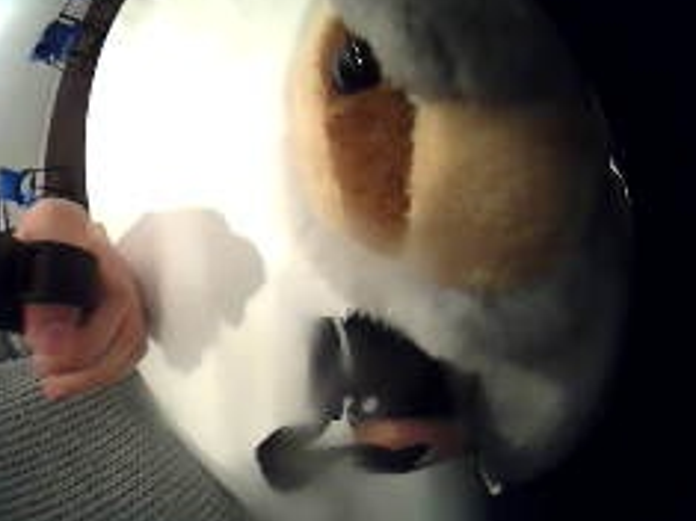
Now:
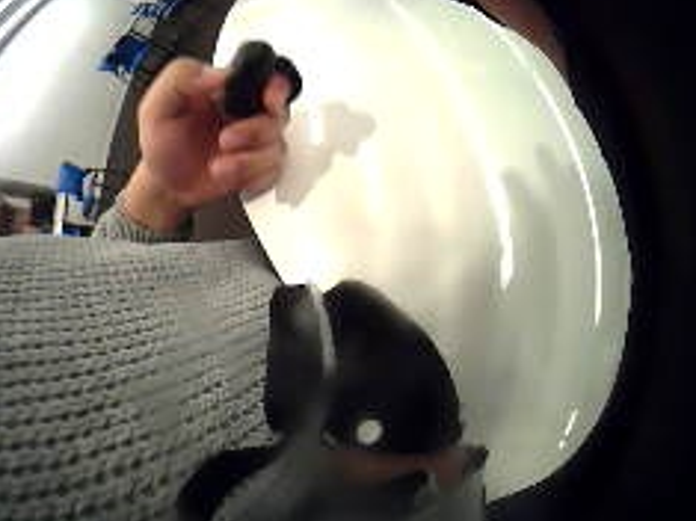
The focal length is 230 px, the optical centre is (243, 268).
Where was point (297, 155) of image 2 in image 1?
[175, 312]
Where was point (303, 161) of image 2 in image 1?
[183, 324]
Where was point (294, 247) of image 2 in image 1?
[191, 416]
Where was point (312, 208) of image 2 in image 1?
[201, 389]
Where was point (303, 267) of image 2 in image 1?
[203, 437]
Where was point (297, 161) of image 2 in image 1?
[176, 320]
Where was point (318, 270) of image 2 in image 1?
[217, 446]
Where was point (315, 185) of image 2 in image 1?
[200, 364]
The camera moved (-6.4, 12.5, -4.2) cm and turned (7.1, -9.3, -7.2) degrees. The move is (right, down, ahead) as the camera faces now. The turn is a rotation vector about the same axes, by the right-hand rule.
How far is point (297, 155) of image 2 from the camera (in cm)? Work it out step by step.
Match in image 1: (175, 312)
Lens distortion: too large to triangulate
Depth: about 16.7 cm
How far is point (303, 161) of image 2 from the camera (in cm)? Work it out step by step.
Match in image 1: (183, 324)
Lens distortion: too large to triangulate
Depth: about 16.3 cm
